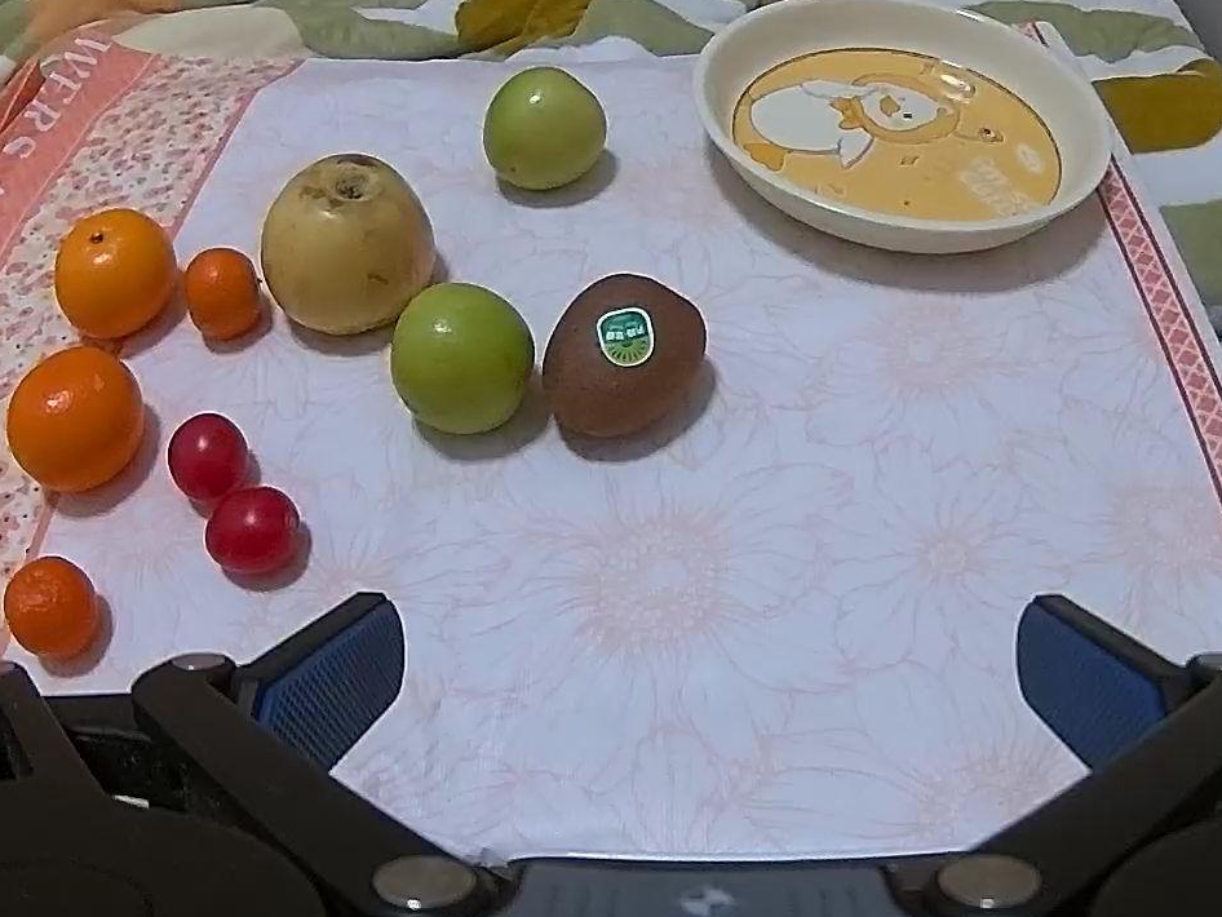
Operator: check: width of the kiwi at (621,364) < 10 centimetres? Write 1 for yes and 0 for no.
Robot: 1
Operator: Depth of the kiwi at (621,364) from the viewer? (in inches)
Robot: I'd estimate 12.7 inches.
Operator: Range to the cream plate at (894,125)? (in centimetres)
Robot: Looks like 46.6 centimetres.
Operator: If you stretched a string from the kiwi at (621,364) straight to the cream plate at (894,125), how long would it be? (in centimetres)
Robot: I get 22.4 centimetres.
